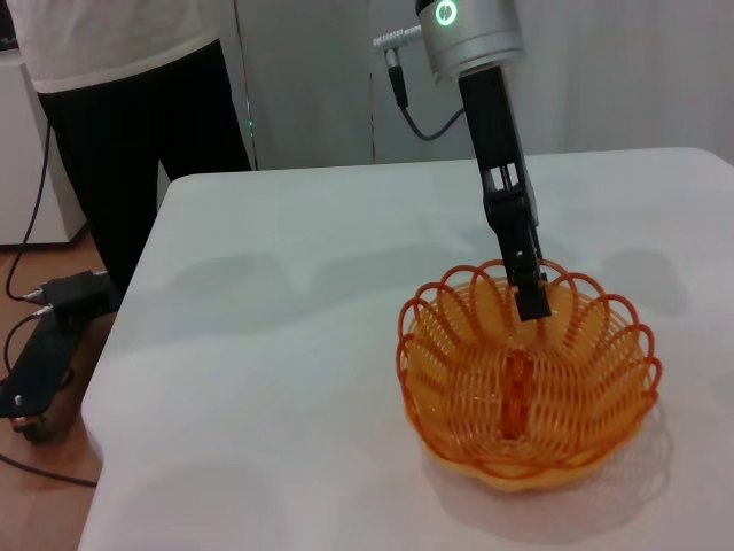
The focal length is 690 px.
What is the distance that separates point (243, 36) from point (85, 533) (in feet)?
5.327

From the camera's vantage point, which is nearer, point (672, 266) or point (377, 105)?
point (672, 266)

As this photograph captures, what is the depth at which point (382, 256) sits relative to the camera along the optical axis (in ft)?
1.938

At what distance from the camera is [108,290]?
166.9 cm

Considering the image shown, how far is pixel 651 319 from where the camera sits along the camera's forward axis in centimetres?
50.9

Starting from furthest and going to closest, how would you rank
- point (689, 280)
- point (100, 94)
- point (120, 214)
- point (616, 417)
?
point (120, 214) → point (100, 94) → point (689, 280) → point (616, 417)

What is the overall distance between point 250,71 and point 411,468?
161.4cm

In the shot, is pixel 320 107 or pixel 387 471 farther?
pixel 320 107

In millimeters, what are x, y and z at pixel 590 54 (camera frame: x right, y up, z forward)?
(376, 390, 1226)

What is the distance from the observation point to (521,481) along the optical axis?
0.332 meters

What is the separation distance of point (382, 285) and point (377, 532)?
240mm

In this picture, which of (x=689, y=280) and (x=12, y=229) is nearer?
(x=689, y=280)

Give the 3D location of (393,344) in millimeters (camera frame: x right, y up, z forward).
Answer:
(13, -47, 478)

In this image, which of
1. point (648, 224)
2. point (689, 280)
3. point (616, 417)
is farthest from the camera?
point (648, 224)

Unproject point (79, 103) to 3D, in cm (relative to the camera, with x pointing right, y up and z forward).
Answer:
(-47.2, 27.8, 112.2)

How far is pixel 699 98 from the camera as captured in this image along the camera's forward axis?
39.04 inches

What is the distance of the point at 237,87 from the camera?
183.8cm

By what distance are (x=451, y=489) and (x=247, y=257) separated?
0.296 metres

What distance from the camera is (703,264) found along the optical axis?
22.88 inches

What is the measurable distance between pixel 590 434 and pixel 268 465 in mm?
171

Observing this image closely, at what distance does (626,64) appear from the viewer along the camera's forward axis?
1132 millimetres

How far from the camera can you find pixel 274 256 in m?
0.589

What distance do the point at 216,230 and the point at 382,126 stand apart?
4.256 feet
